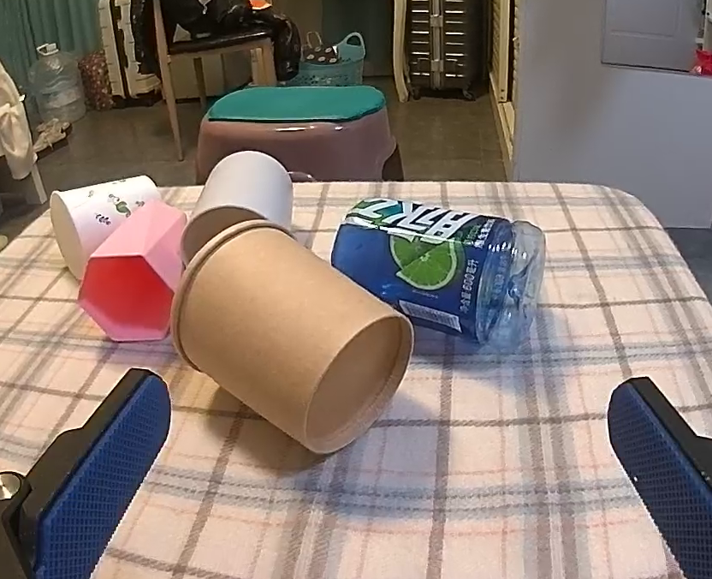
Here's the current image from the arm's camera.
### I need to know which of point (459,120) and point (544,423) is farther from the camera. Tell me briefly.
point (459,120)

### Does point (25,133) fall at a range of less than 110 cm from the camera?
No.

### Calculate the distance from point (127,550) to point (459,120). Give it in centimetres. No need to be exact. Tell me briefly.
The distance is about 212 cm.

